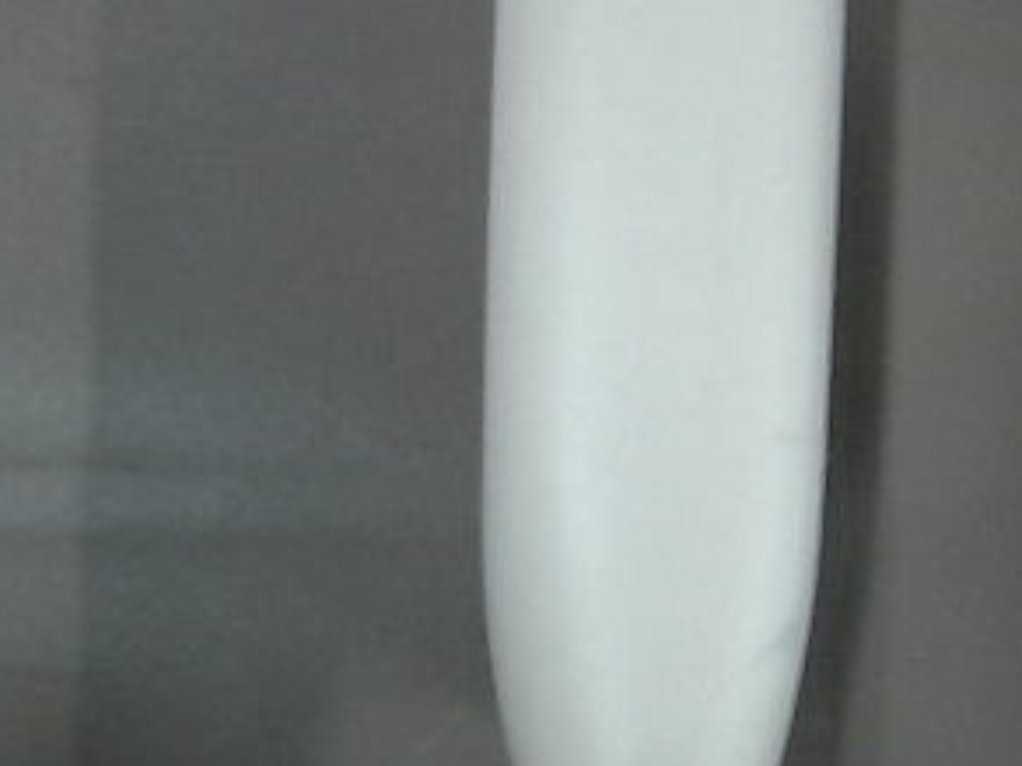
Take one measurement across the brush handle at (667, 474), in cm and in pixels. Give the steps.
Actual size ≈ 3.7 cm
Endpoints: (488, 468), (821, 480)
Apparent size = √((821 − 488)² + (480 − 468)²) = 333 px
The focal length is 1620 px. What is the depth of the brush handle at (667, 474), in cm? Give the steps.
Depth = focal length × actual size ÷ apparent size = 1620 × 3.7 ÷ 333 = 18.0 cm
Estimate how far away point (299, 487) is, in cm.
23.1
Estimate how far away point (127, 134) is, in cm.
23.2
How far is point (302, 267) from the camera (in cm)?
23.2
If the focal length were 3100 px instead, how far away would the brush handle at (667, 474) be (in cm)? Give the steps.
Depth = focal length × actual size ÷ apparent size = 3100 × 3.7 ÷ 333 = 34.4 cm
